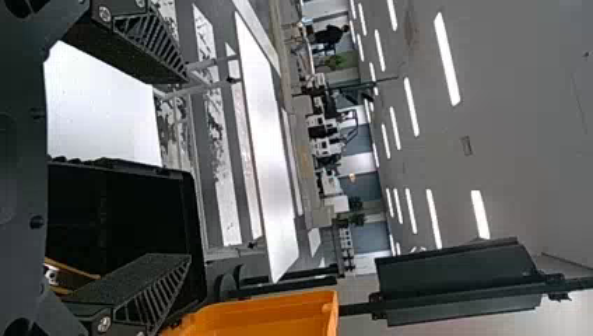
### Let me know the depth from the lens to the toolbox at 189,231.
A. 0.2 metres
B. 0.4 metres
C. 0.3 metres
B. 0.4 metres

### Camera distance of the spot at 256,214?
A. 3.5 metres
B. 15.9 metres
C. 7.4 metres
A. 3.5 metres

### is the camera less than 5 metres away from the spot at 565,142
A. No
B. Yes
B. Yes

